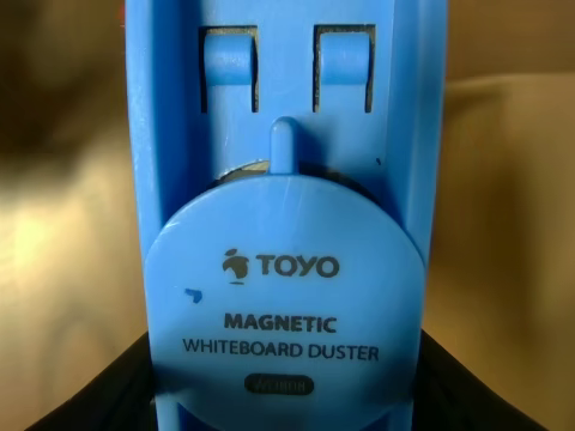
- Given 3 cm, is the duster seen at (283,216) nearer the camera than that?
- no
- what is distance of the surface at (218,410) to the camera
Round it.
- Approximately 7 cm.
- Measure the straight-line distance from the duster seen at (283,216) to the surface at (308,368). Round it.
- The distance is about 3 cm.
